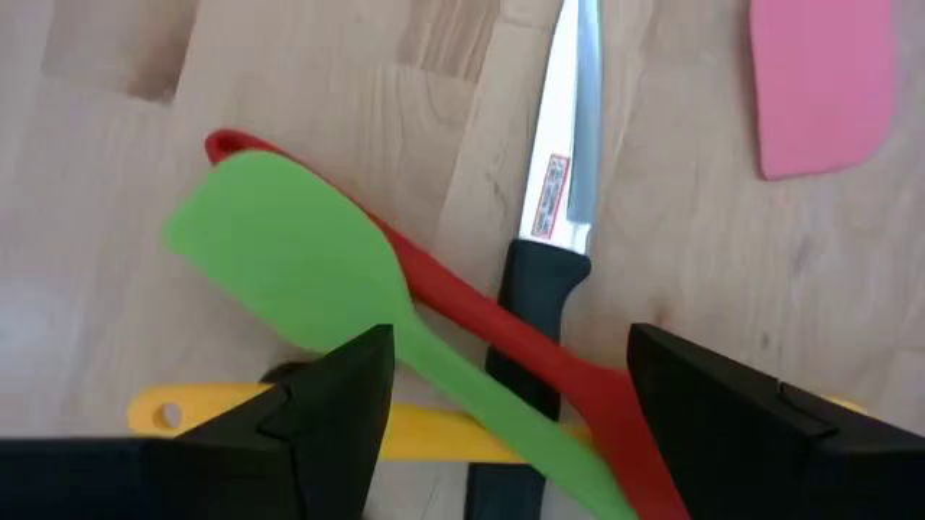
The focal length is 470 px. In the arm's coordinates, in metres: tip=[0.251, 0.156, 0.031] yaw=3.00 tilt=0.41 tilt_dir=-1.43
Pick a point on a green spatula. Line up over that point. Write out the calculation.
Green spatula: at (312, 260)
Going straight down, the gripper lands at: (510, 336)
Gap right in the image: about -0.051 m
Gap up in the image: about 0.019 m
Image right, in the arm's axes = (cos(yaw), sin(yaw)) = (cos(3.00), sin(3.00)) = (-0.990, 0.141)
Image up, in the arm's axes = (-sin(yaw), cos(yaw)) = (-0.141, -0.990)
Move = gap right * image right + gap up * image up = -0.051 * (-0.990, 0.141) + 0.019 * (-0.141, -0.990) = (0.048, -0.026) m
New position = tip + move = (0.251, 0.156) + (0.048, -0.026) = (0.299, 0.130) m
Distance to move = sqrt(0.048^2 + (-0.026)^2) = 0.055 m
Already lined up (within 0.02 m)? 0.055 >= 0.02, so no
